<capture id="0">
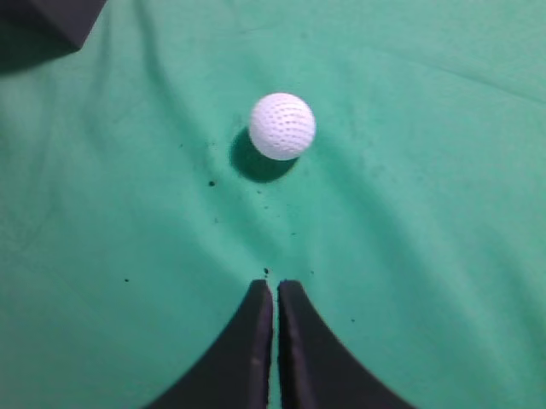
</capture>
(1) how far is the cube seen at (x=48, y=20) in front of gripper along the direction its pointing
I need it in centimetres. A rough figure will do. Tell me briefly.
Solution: I'd say 18 cm.
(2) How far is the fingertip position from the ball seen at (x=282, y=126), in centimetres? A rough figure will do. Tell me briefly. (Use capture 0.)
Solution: It's 13 cm.
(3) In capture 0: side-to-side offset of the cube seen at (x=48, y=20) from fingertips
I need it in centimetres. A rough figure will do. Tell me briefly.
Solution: My estimate is 13 cm left.
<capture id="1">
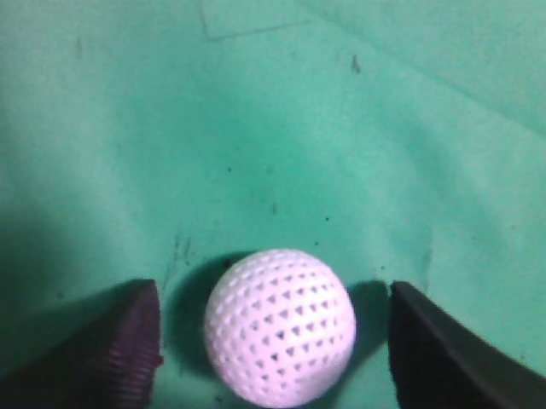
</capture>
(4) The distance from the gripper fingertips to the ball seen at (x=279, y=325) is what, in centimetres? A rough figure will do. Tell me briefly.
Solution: I'd put it at 2 cm.
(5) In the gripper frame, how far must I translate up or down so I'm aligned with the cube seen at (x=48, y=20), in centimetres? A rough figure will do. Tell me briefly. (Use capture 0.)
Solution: Estimate: 6 cm up.
